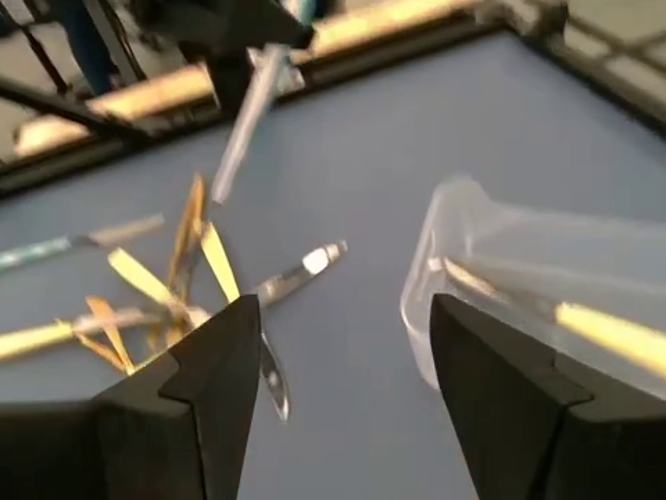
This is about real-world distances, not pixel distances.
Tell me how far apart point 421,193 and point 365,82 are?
22.2 cm

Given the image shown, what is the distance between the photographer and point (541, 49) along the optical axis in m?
0.551

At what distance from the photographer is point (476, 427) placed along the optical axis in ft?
0.276

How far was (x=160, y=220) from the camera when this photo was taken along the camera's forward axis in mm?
478

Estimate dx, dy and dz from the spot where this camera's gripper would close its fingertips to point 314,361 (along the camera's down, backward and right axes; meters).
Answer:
(0.069, -0.238, -0.018)

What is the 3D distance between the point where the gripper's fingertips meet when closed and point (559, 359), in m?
0.049

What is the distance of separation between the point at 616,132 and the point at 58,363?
1.867ft

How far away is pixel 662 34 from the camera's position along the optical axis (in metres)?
2.000

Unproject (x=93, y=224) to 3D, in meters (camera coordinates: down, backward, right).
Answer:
(-0.030, -0.493, -0.275)

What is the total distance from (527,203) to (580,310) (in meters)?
0.149

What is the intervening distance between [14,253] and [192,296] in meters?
0.247

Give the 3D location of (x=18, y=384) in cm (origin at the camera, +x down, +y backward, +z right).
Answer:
(11.8, -37.3, -27.6)

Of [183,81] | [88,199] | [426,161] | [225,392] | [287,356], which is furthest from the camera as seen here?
[183,81]

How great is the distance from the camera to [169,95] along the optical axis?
629mm

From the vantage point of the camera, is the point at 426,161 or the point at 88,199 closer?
the point at 426,161

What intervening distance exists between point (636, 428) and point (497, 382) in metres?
0.026

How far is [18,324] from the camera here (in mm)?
416

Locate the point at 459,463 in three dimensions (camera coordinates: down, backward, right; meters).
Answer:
(0.135, -0.289, 0.080)

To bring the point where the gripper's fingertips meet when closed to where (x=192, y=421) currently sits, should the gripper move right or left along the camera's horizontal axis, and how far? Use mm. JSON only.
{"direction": "left", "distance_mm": 22}

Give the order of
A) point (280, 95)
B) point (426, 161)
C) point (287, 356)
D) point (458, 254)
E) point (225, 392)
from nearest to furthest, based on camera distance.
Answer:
1. point (225, 392)
2. point (287, 356)
3. point (458, 254)
4. point (426, 161)
5. point (280, 95)

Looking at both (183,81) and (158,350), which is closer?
(158,350)

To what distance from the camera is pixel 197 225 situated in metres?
0.454

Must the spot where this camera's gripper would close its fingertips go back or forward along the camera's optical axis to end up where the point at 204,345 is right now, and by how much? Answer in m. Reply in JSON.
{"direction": "back", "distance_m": 0.033}

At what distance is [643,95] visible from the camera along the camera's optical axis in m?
0.462

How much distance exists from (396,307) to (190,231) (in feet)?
0.742

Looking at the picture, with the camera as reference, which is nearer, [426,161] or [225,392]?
[225,392]

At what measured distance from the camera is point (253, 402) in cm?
9.4
